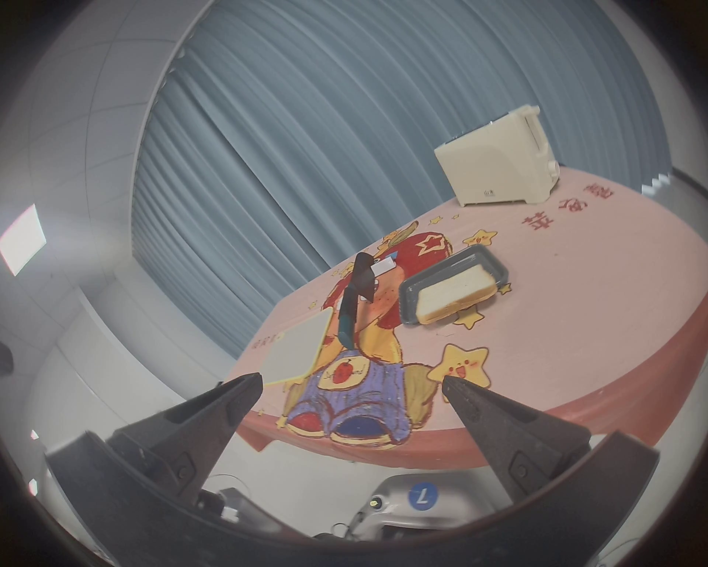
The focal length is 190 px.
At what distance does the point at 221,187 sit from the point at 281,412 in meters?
1.532

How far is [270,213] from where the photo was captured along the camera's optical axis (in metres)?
1.181

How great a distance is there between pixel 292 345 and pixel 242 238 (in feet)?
4.311

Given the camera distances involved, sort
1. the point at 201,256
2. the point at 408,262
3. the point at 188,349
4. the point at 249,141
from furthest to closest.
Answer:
the point at 188,349 > the point at 201,256 > the point at 249,141 > the point at 408,262

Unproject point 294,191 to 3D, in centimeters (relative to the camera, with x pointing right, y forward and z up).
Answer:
(-37.5, 110.5, 58.1)

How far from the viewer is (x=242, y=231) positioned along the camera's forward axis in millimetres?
1346

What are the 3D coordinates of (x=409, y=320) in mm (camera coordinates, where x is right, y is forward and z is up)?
(76, 252, -51)

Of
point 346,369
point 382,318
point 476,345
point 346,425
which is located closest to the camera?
point 476,345

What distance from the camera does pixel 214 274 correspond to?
174.4cm

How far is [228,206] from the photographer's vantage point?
1.237 meters

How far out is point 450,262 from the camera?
289mm

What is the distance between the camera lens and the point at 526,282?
0.176 meters

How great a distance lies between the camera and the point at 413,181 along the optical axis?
35.92 inches

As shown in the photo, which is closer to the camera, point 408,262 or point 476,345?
point 476,345

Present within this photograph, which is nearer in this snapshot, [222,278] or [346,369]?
[346,369]

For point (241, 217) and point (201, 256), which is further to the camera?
point (201, 256)

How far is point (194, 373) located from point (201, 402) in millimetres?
4047

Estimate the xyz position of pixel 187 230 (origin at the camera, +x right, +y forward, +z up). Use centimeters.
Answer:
(-163.4, 147.9, 51.6)

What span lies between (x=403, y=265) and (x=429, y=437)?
1.068 ft

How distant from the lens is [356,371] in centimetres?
25.9

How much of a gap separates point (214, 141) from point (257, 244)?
2.723 ft

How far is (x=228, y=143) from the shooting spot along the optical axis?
95.2cm

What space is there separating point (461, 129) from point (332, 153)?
27.11 inches
